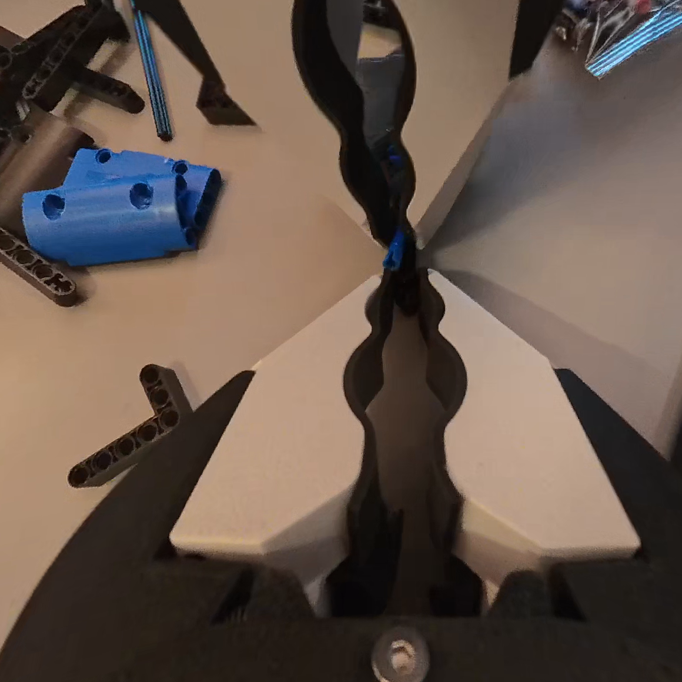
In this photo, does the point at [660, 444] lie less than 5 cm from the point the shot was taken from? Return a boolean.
false
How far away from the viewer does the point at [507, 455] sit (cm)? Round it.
7 cm
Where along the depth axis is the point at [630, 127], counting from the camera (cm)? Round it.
14 cm
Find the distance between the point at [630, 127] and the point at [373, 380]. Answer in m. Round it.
0.12 m
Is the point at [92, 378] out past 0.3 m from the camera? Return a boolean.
false
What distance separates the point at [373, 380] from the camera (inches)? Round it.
4 in
